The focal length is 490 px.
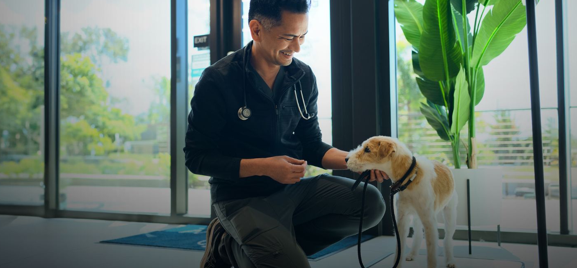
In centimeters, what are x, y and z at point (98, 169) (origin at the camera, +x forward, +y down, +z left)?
(423, 30, 163)

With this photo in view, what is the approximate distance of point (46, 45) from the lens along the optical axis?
4296mm

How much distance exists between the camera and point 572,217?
2.63m

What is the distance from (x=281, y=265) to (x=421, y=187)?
54cm

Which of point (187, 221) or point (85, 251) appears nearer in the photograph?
point (85, 251)

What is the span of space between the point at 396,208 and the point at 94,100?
3270 mm

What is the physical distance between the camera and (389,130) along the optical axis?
120 inches

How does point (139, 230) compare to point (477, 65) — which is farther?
point (139, 230)

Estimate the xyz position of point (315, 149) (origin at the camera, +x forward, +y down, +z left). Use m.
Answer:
(2.06, 0.07, -0.11)

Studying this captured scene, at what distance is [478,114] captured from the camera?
288 centimetres

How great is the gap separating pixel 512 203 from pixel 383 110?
0.90 metres

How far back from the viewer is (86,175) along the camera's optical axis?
4261 millimetres

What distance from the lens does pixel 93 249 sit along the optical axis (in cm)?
275

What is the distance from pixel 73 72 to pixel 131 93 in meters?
0.68

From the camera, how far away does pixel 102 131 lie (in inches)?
167

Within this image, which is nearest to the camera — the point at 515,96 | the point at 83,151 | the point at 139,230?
the point at 515,96

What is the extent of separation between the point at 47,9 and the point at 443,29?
11.4 feet

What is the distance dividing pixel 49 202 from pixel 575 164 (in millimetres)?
3971

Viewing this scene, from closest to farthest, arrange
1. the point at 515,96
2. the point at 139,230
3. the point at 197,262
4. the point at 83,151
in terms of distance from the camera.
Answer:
the point at 197,262 → the point at 515,96 → the point at 139,230 → the point at 83,151

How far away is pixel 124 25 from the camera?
4.14 meters

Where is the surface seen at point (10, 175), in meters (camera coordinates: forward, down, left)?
(4.60, 0.39, 2.60)

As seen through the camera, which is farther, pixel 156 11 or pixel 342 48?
pixel 156 11

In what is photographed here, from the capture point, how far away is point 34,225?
376 centimetres
